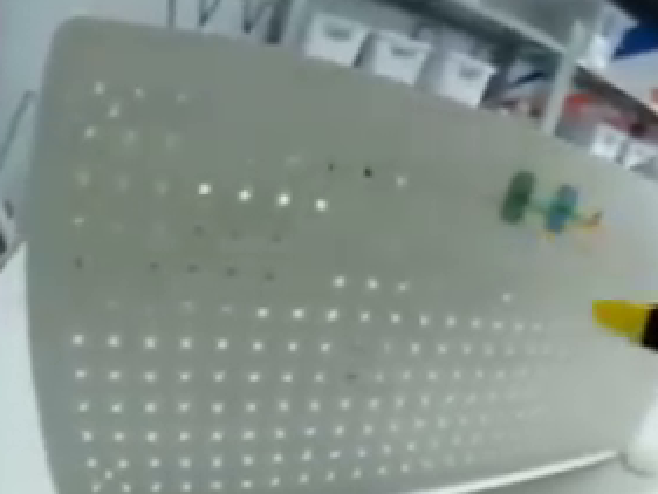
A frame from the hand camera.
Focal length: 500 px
How far does the camera sit from the white perforated mounting plate seen at (317, 312) (cm)?
Answer: 35.1 centimetres.
Quick one: depth of the spot at (132, 326) (cm)?
Answer: 31.1 centimetres.
From the spot at (638, 396), how far is the white perforated mounting plate seen at (317, 312) (cm)?
Answer: 47.6 centimetres.
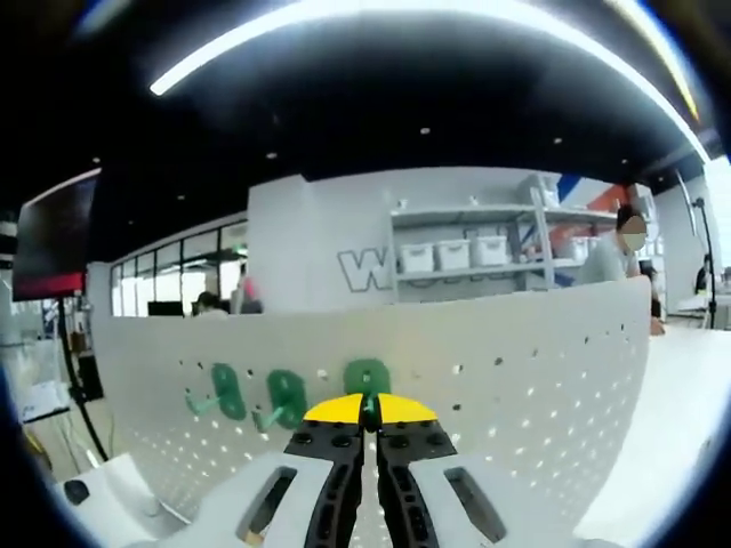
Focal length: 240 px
How far does the camera sit from the spot at (412, 176) (cm)?
Answer: 264.0 centimetres.
Quick one: depth of the pegboard seen at (537, 377) (cm)?
Answer: 12.0 centimetres.
From the spot at (412, 176), how far is the pegboard seen at (537, 377) (cm)?
Answer: 287.2 centimetres.
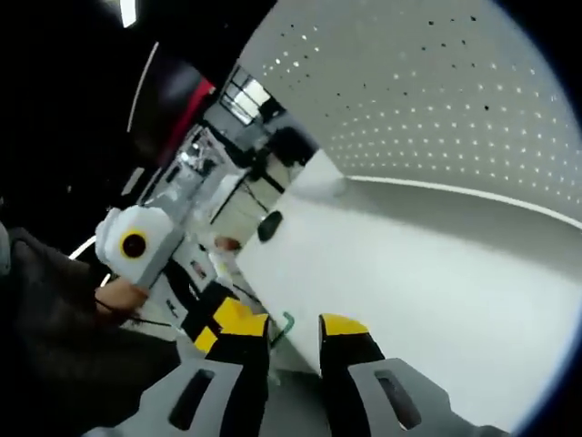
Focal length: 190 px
How far does the camera sit from the bench seen at (427, 291) (cm)?
Answer: 19.8 centimetres.
Quick one: depth of the spot at (180, 107) (cm)?
Answer: 52.2 centimetres.
From the bench seen at (427, 291), how far is the spot at (329, 87) (cm)?
Answer: 32.1 centimetres.
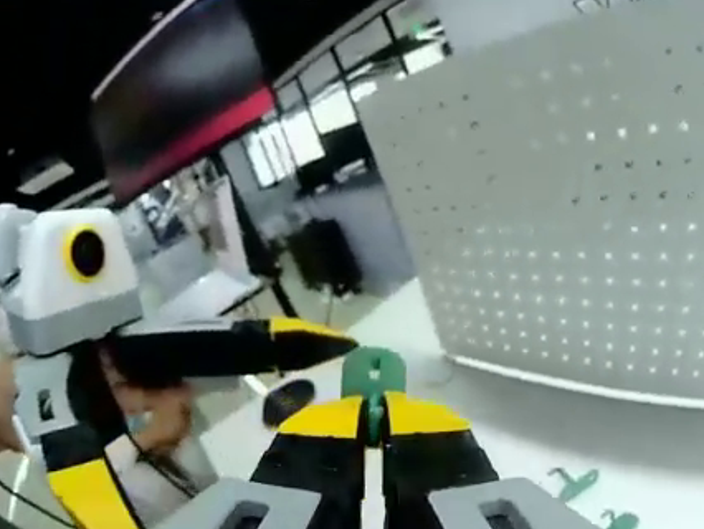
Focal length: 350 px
How far does the camera sit from the spot at (346, 465) (cm)?
Answer: 7.0 centimetres.
Quick one: depth of the hook assembly seen at (369, 376) (cm)?
Answer: 12.9 centimetres.
From the spot at (390, 14), how far is the hook assembly seen at (369, 376) (cm)?
Answer: 415.6 centimetres.
